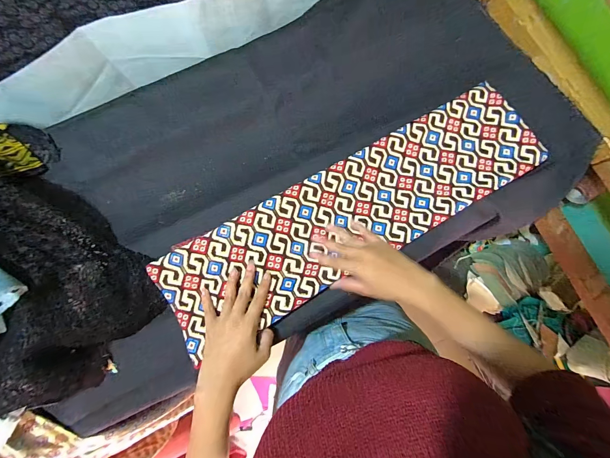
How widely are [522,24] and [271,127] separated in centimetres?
46.7

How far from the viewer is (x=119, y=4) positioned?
542 mm

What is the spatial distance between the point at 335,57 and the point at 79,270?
0.506 metres

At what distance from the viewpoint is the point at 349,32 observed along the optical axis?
495mm

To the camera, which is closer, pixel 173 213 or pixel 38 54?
pixel 173 213

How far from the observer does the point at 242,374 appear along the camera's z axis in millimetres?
373

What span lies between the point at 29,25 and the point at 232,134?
39.8 cm

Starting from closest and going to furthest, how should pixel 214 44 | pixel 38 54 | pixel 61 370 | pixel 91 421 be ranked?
pixel 61 370 < pixel 91 421 < pixel 38 54 < pixel 214 44

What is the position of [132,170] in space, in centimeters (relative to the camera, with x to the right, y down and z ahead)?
(-28.8, -9.8, 49.5)

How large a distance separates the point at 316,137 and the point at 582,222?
72.7 cm

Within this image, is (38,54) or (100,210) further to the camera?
(38,54)

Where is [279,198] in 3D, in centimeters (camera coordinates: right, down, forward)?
(-3.8, -4.5, 43.6)

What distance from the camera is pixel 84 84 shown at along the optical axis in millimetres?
646

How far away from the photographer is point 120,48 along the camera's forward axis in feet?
2.049

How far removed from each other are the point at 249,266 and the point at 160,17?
551mm

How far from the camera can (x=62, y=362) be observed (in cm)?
36.2

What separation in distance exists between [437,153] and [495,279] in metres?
0.371

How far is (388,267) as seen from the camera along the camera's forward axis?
0.383 meters

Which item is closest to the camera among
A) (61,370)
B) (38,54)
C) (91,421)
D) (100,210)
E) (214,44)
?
(61,370)

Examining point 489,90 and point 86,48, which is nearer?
point 489,90

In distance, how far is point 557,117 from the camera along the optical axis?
43.3 centimetres

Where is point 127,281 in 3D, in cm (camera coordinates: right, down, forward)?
(-25.2, 7.4, 42.3)

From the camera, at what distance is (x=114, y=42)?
61.1 centimetres
